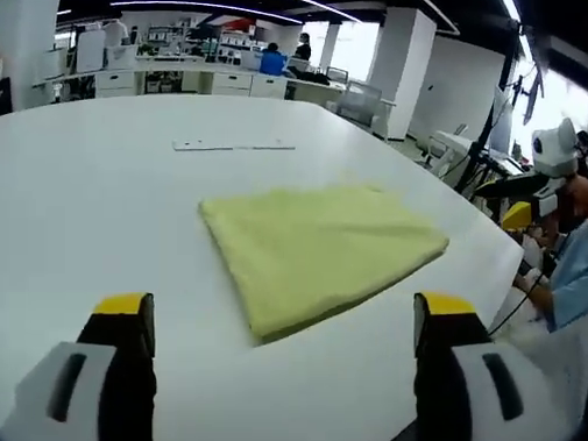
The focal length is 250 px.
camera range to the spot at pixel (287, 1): 4.592 m
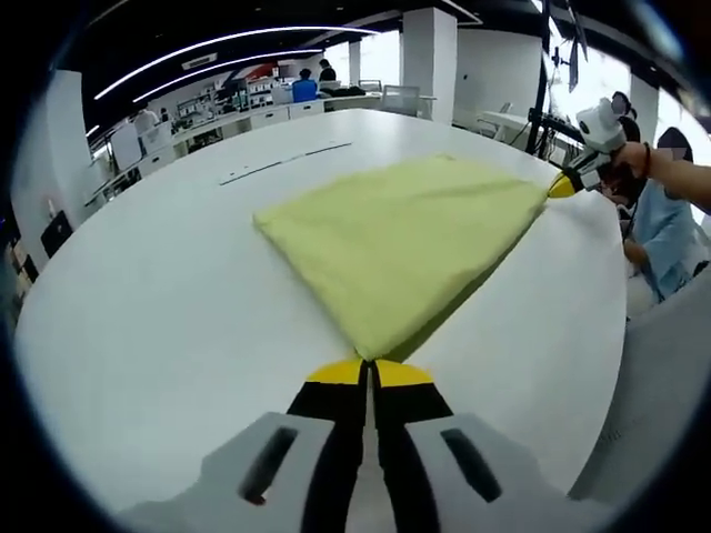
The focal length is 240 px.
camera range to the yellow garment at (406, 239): 0.199 m
